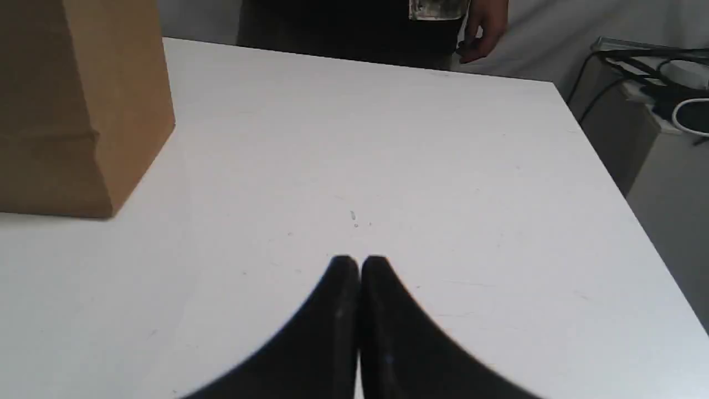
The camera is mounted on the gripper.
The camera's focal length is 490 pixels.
Is the spot at (167, 118) nearer to the point the photo was taken from than the spot at (455, 117)? Return a boolean. -> true
Okay, how far behind the spot at (167, 318) does the spot at (304, 77) sit (inches)? -> 12.8 inches
hey which is further back, the spot at (529, 67) or the spot at (670, 347) -> the spot at (529, 67)
What is the distance between the spot at (167, 118) and the spot at (304, 77), measured point to point (inches)? -> 8.6 inches
What distance separates the spot at (439, 21) from the camera (inches)? -> 31.0 inches
